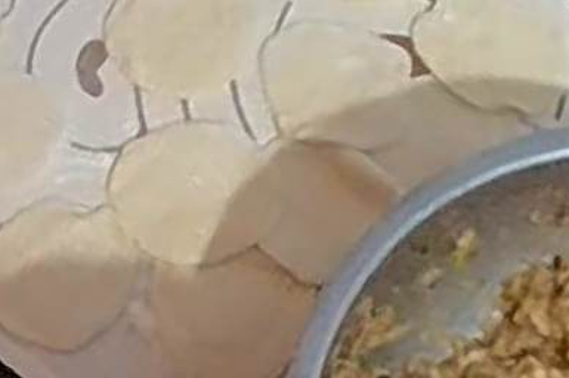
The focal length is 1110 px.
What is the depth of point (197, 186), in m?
0.440
